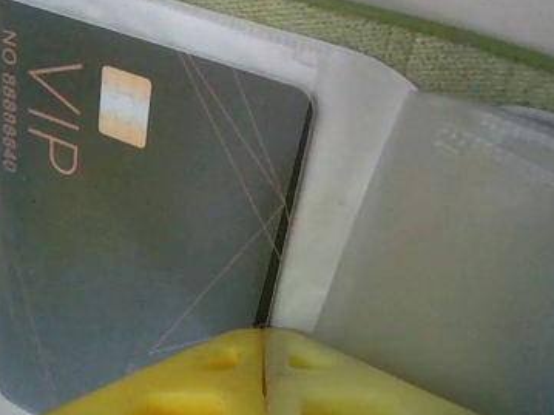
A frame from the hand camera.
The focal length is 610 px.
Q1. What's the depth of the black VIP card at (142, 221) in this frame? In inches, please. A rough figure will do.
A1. 4

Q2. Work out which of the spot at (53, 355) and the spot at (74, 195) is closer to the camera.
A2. spot at (74, 195)

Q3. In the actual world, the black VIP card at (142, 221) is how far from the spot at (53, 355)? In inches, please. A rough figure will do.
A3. 2

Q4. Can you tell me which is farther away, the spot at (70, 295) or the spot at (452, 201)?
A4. spot at (70, 295)

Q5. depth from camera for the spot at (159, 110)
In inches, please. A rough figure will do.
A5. 4

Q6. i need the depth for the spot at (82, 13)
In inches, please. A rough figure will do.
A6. 4

